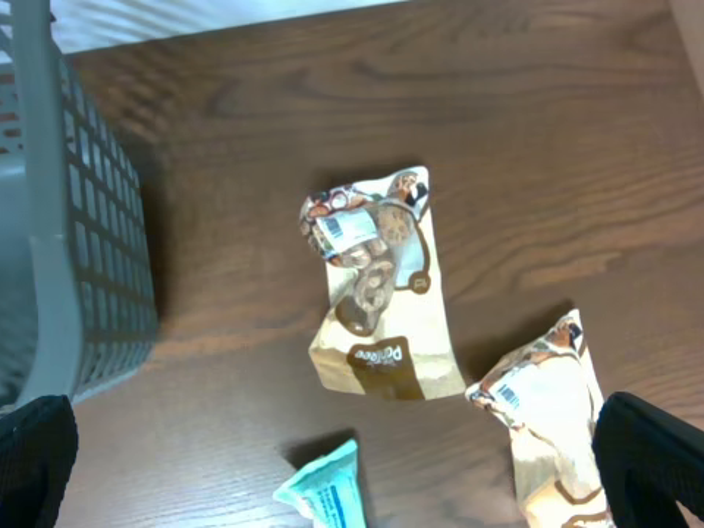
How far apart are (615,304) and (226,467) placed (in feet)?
1.397

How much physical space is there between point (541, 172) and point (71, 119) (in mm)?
448

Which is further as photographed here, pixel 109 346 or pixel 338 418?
pixel 338 418

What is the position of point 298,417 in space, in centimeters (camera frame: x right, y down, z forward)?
(-5.2, 14.9, 46.2)

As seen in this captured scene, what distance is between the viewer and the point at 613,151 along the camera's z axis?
0.533m

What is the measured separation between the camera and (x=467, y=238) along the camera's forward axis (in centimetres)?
50.4

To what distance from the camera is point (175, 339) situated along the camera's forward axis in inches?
18.35

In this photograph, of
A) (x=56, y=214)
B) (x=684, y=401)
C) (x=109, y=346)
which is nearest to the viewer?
(x=56, y=214)

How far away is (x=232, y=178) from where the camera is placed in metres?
0.498

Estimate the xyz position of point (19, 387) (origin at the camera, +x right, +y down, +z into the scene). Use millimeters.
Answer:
(-302, 113, 421)

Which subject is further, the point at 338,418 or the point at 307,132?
the point at 307,132

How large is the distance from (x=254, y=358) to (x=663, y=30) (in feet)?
1.971

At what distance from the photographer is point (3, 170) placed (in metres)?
0.458

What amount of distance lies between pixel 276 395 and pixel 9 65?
1.149ft

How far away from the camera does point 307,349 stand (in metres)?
0.473

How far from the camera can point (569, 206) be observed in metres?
0.518

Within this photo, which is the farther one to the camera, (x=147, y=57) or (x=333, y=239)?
(x=147, y=57)

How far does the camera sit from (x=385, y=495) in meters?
0.455

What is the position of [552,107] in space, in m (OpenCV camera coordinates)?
(0.225, -0.175, 0.537)

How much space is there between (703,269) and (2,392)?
0.709m

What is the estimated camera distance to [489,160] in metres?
0.521

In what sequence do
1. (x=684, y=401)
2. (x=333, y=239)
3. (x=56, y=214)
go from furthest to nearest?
1. (x=684, y=401)
2. (x=333, y=239)
3. (x=56, y=214)

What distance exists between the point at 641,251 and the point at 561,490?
26.4 centimetres
